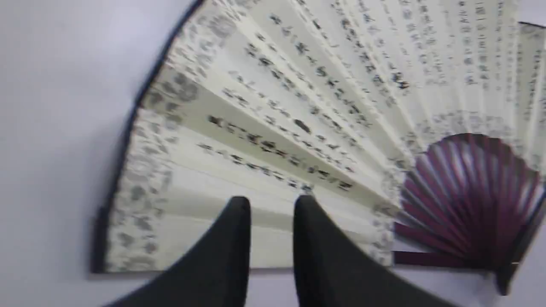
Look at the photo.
Compared with the fan seen at (298, 106), is the white table seen at (51, 85) closer to the camera? True or false?
true

How far back from the lens is the spot at (204, 216)? Measure in cm. A rough figure will do.
23 centimeters

Please identify which of the spot at (52, 42) and the spot at (457, 148) is nearest the camera.
the spot at (52, 42)

